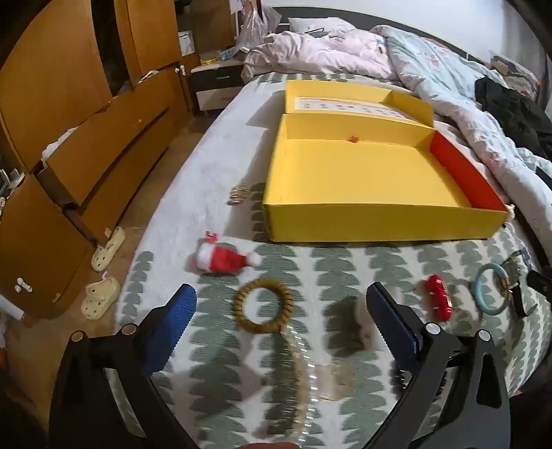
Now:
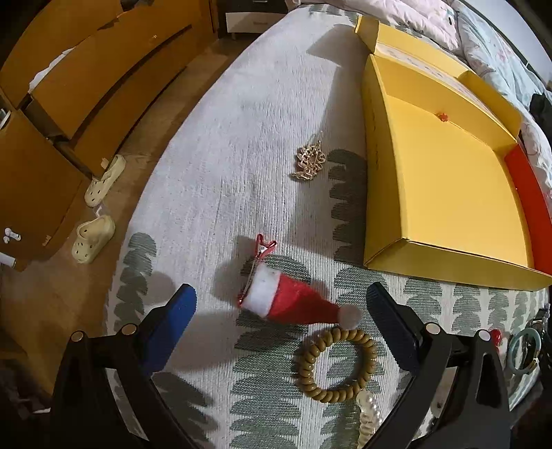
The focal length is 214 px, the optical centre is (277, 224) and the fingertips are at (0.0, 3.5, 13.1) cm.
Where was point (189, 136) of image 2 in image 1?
[171, 195]
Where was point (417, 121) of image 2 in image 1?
[323, 150]
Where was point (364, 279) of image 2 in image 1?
[274, 249]
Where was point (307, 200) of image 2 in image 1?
[236, 213]
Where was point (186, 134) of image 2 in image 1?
[169, 194]
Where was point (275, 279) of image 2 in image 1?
[211, 246]
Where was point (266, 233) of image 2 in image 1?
[211, 231]
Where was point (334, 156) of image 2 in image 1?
[254, 188]
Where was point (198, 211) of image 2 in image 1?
[177, 231]
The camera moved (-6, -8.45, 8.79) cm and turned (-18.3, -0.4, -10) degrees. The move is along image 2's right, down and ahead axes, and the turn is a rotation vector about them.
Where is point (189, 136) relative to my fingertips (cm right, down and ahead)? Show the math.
Same point in image 1: (171, 195)
Lens distortion: large, but it mostly cancels out here
With the camera's turn undone = (171, 195) rotated by (18.3, 0.4, 10) degrees = (174, 99)
Parallax in y = 99 - 136 = -37 px
Pixels from centre = 99 - 224 = -125 px
Depth = (focal length * move down - pixels from centre * move ahead) / parallax = (214 * (-8.45) - (-125) * 8.79) / (-37) = (-1808.3 - (-1098.75)) / (-37) = -709.55 / (-37) = 19.2 cm
Right of the camera ~ -9.0 cm
Down from the camera ~ -9.0 cm
From the fingertips = (right, down, depth) - fingertips = (-9.0, -9.0, 19.2) - (0.0, 3.5, 13.1) = (-9.0, -12.5, 6.1) cm
Would closing now pinch that exact spot? no
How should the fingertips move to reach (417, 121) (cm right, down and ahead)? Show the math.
Same point in image 1: (323, 150)
Lens distortion: too large to triangulate
Depth ~ 20.7 cm
Right of the camera ~ 18.0 cm
Down from the camera ~ -13.3 cm
From the fingertips = (right, down, depth) - fingertips = (18.0, -13.3, 20.7) - (0.0, 3.5, 13.1) = (18.0, -16.8, 7.6) cm
Would closing now pinch that exact spot? no
